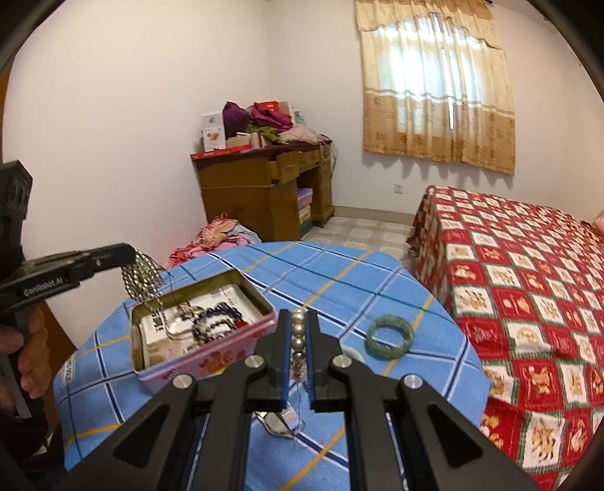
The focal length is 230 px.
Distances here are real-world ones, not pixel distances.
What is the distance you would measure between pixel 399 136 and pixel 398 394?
84.99 inches

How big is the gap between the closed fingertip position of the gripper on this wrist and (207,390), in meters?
0.071

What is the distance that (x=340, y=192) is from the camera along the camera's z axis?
227.6cm

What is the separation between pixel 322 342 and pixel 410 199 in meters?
2.266

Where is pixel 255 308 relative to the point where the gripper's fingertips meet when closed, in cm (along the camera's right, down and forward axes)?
(-6.2, 4.2, 22.1)

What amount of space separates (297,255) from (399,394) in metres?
0.419

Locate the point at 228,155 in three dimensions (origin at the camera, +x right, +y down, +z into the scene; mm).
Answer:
(-395, -603, 1239)

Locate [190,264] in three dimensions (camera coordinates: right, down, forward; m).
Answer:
(-0.232, 0.014, 0.479)

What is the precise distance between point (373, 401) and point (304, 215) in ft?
6.295

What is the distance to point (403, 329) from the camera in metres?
0.275

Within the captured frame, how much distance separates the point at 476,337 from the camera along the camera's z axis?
0.817 feet

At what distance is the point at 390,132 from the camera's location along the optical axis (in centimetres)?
170.4

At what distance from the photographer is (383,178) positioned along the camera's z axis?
2.004 meters

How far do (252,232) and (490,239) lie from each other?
4.073ft

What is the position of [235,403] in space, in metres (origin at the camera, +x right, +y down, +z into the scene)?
(-0.018, 0.043, 0.058)

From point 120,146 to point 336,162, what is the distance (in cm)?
187.2

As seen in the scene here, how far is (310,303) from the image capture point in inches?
13.87

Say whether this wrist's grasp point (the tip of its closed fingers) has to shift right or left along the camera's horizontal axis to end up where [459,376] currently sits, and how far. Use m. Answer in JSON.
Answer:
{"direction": "right", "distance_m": 0.172}

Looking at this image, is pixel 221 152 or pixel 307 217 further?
pixel 307 217

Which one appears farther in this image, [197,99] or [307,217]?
[307,217]

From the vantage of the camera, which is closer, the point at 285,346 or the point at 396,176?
the point at 285,346

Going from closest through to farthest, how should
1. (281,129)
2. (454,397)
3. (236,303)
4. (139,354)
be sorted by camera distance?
(454,397)
(139,354)
(236,303)
(281,129)

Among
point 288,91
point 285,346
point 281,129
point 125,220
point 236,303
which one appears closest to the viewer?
point 285,346

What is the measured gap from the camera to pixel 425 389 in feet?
0.193

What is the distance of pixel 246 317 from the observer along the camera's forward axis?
0.336 metres

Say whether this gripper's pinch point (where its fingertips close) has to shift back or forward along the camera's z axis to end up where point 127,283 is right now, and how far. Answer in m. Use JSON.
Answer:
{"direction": "forward", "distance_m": 0.042}

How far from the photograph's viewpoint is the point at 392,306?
0.314m
